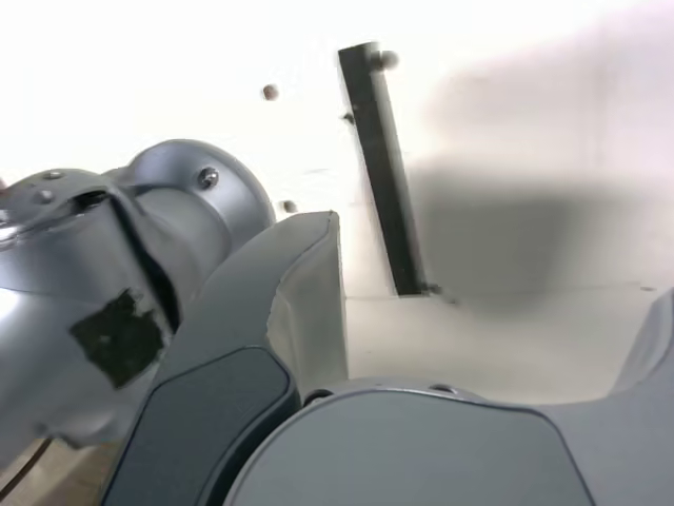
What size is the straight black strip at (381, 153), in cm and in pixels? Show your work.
Real span ≈ 14.7 cm
Edge pixels: (356, 47), (416, 295)
Span in the image = sqrt((416 - 356)^2 + (295 - 47)^2) = 255 px
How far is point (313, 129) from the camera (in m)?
0.221
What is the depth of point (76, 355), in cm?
16.9
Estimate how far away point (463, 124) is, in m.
0.200
